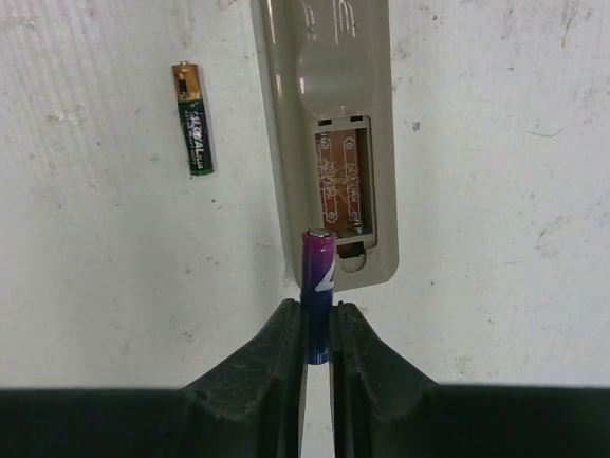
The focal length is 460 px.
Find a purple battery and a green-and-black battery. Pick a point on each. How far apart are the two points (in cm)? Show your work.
Purple battery: pixel (318, 240), depth ≈ 13.4 cm
Green-and-black battery: pixel (188, 85), depth ≈ 17.4 cm
Offset in the image plane ≈ 7.8 cm
Depth offset = 17.4 − 13.4 = 4.0 cm
Total distance = √(offset in the image plane² + depth offset²) = √(7.8² + 4.0²) = 8.8 cm
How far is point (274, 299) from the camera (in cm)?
22.3
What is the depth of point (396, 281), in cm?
23.6
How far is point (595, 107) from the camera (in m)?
0.23
